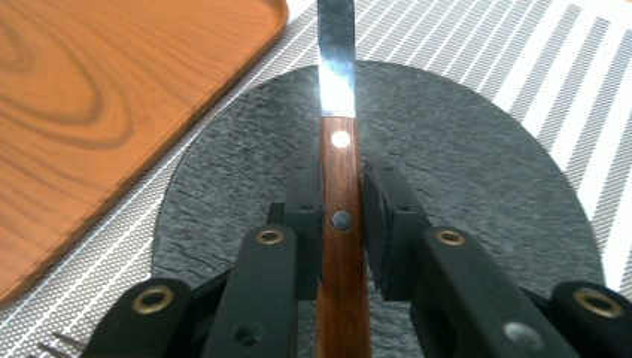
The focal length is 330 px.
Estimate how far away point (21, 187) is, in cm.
17.7
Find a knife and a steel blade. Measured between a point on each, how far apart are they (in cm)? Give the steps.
Knife: pixel (343, 331), depth ≈ 8.8 cm
Steel blade: pixel (336, 17), depth ≈ 12.1 cm
Gap in the image plane ≈ 10.2 cm
Depth gap = 12.1 − 8.8 = 3.3 cm
Straight-line distance = √(gap in the image plane² + depth gap²) = √(10.2² + 3.3²) = 10.7 cm
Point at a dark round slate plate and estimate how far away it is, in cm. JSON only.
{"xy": [482, 173], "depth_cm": 17.8}
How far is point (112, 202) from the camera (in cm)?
17.3
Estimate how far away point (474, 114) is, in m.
0.187
